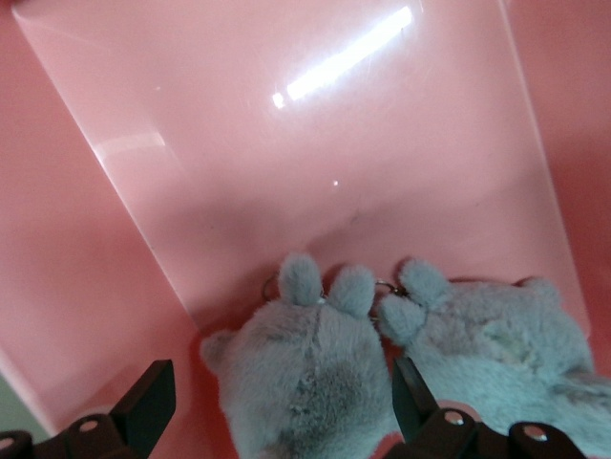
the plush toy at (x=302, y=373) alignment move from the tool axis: 8 millimeters to the right; 2 millimeters down
